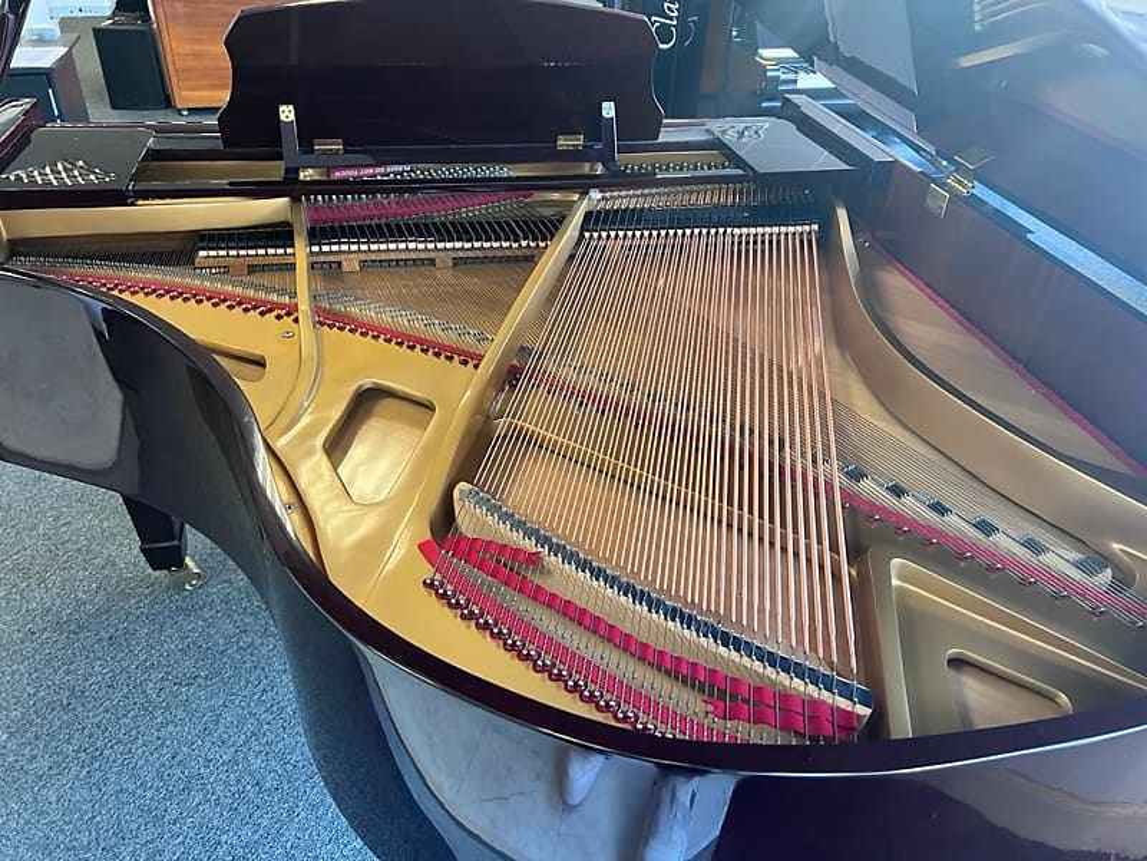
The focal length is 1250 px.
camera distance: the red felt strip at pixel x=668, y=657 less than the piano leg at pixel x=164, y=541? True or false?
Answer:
True
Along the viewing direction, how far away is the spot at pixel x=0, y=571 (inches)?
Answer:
97.7 in
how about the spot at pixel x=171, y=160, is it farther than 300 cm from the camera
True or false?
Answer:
False
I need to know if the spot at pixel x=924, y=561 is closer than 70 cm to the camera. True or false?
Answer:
False
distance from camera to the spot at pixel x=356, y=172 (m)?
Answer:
2.019 m
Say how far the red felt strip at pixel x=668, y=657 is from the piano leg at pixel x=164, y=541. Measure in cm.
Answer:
135.2 cm
